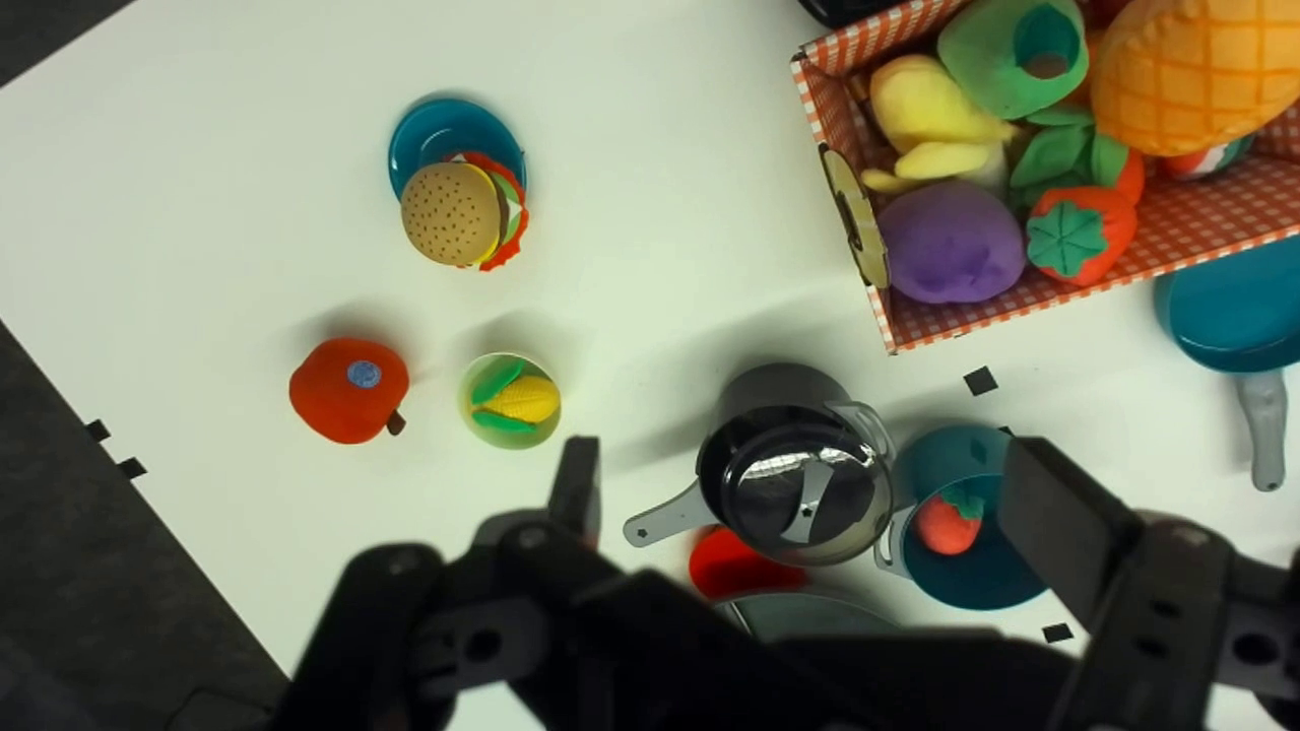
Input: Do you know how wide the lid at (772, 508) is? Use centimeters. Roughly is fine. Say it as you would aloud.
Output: eleven centimetres
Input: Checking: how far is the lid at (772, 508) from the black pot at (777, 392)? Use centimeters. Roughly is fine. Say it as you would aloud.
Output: eight centimetres
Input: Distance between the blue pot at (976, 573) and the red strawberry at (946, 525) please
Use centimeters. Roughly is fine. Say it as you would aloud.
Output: five centimetres
